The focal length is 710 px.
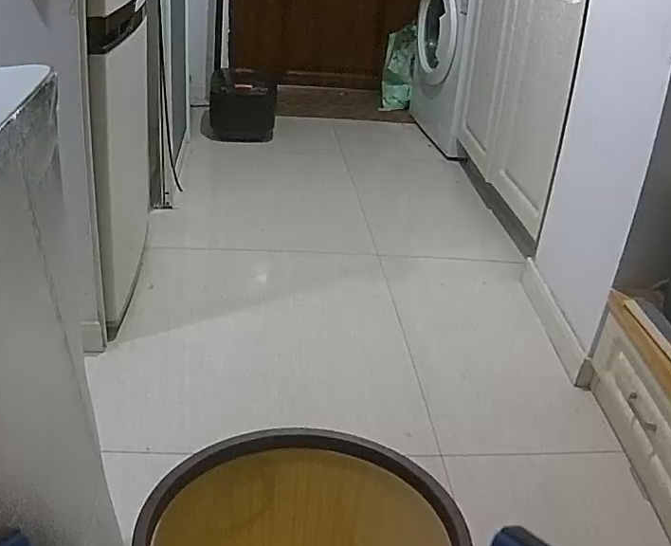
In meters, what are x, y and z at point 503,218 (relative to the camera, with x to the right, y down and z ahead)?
(0.546, -0.183, 2.250)

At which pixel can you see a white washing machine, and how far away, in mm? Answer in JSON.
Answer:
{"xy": [442, 56], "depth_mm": 2661}

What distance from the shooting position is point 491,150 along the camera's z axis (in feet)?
7.51

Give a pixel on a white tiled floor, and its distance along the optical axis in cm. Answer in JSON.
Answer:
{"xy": [328, 307], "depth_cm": 172.7}

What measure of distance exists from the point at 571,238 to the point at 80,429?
51.66 inches

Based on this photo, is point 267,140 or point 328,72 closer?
point 267,140

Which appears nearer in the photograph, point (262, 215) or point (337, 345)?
point (337, 345)

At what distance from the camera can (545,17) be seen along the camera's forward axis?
182.8 cm

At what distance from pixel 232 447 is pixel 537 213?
153.6 cm

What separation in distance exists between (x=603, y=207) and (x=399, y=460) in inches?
43.83

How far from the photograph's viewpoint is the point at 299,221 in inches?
83.55

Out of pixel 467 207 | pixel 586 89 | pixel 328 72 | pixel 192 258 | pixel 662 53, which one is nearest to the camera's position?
pixel 662 53

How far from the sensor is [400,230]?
2.15m

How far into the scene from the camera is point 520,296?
187.6cm

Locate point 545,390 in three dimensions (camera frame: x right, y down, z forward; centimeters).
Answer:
(47.6, 25.3, 152.7)

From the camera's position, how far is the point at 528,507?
121.5cm

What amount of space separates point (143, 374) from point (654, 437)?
1045mm

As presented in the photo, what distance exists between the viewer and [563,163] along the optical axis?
67.57 inches

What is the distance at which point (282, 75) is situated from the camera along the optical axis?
128.58 inches
